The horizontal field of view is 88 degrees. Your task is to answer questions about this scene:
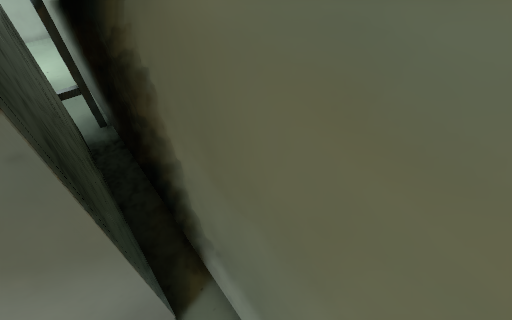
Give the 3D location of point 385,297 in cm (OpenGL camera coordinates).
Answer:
(5.4, -5.7, -11.0)

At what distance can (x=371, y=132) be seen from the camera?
78 mm

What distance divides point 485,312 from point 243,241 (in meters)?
0.196

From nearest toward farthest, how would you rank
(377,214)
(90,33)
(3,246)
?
(377,214), (3,246), (90,33)

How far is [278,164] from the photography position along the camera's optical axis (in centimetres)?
13.0

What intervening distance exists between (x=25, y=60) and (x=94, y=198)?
33.7 cm

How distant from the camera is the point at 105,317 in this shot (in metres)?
0.379

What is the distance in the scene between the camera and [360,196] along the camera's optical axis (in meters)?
0.094

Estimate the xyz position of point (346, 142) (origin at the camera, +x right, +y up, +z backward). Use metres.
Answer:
(0.030, 0.006, -0.087)

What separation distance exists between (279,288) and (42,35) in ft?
6.974

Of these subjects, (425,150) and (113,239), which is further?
(113,239)

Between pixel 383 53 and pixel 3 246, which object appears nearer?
pixel 383 53

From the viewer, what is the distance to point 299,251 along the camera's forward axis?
158 millimetres

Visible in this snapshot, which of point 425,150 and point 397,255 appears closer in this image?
point 425,150

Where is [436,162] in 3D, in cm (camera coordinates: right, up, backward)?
(4.5, -0.1, -6.6)

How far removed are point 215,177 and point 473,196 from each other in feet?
0.614

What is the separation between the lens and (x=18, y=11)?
150.5 centimetres

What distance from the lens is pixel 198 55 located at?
0.478ft

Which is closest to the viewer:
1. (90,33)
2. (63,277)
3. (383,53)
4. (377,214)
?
(383,53)

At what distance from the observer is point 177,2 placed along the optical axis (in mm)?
137

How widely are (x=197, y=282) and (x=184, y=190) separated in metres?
0.338

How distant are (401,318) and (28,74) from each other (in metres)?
0.551

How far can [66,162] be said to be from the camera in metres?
0.300
